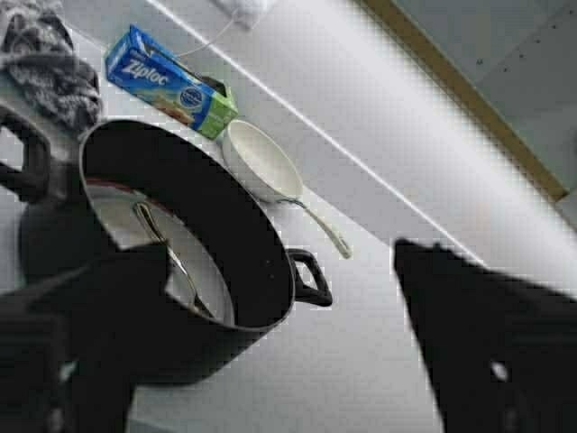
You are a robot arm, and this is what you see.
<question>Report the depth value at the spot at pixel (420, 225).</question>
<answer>Close to 121.1cm.</answer>
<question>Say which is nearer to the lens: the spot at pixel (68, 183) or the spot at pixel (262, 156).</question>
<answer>Going with the spot at pixel (68, 183).</answer>
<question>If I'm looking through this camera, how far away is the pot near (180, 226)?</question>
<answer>The depth is 67.2cm.</answer>
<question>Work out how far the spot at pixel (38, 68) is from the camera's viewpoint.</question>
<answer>The depth is 64.8cm.</answer>
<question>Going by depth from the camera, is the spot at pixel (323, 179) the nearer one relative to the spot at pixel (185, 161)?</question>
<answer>no</answer>
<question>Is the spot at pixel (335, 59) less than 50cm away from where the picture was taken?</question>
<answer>no</answer>
